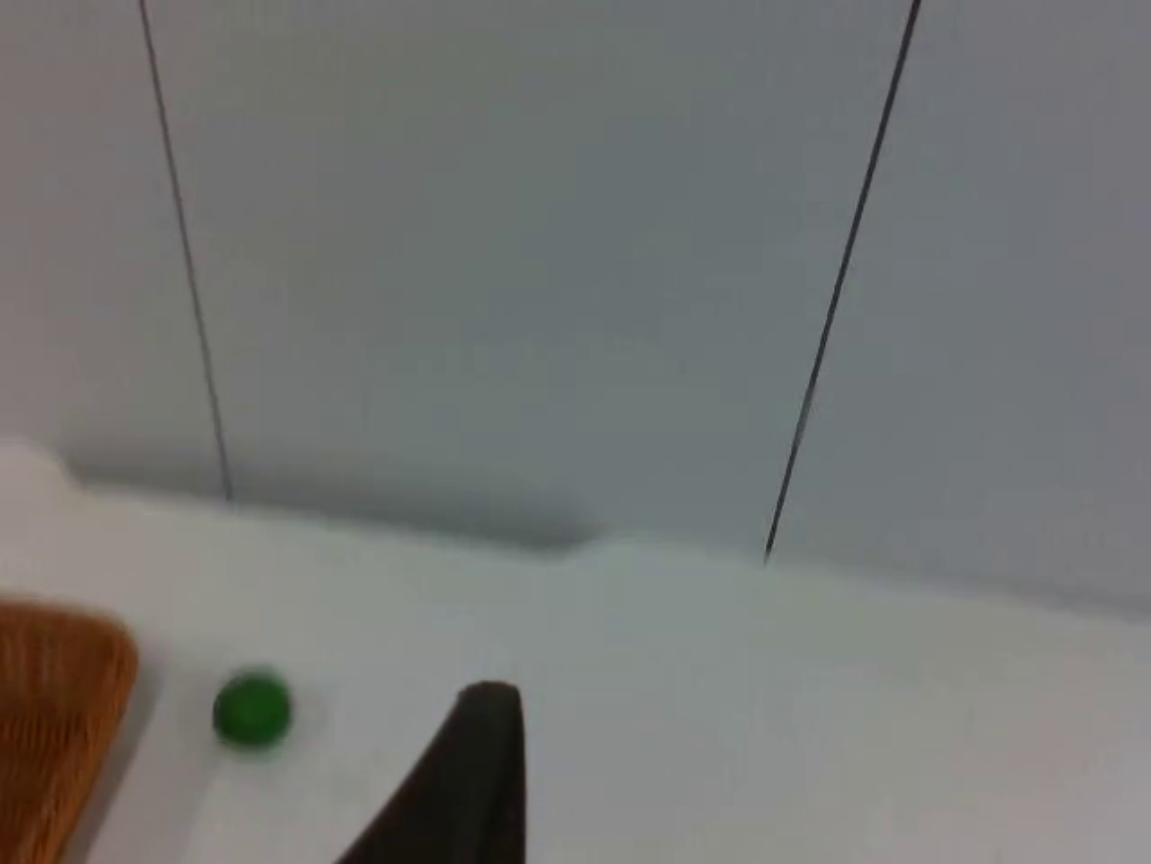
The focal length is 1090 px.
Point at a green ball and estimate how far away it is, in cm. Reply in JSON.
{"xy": [249, 708], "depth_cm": 62.2}
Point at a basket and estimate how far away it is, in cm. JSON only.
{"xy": [53, 719], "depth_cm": 63.5}
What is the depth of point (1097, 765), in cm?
67.7
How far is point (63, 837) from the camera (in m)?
0.534
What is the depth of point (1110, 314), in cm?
63.0
